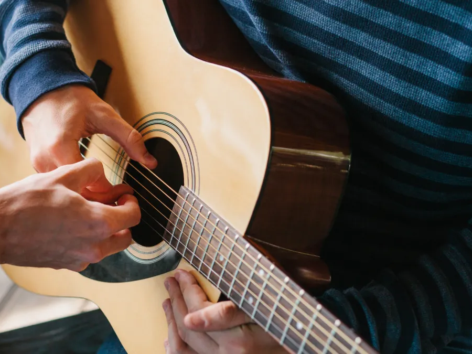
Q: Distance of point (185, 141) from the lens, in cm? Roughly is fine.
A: That's 68 cm.
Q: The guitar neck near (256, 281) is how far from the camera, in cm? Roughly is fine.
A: 58 cm, roughly.
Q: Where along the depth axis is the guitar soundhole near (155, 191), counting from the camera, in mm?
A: 715 mm or so.
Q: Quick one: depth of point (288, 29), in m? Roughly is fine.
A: Its depth is about 0.70 m.
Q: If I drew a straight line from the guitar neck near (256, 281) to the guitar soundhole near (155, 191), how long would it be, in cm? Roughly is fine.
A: roughly 18 cm
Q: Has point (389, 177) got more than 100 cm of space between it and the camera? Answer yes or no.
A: no
